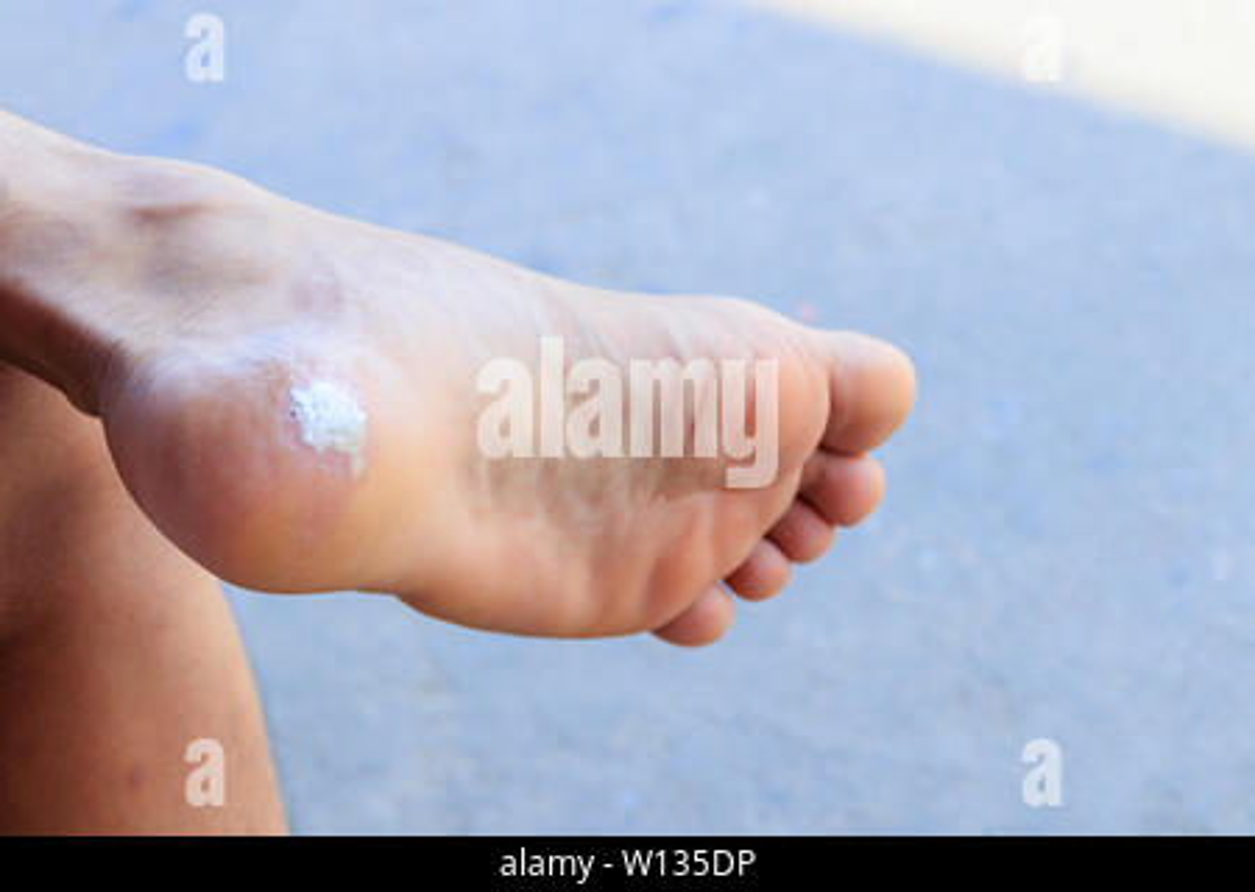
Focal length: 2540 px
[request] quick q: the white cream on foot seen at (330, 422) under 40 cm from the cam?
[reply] no
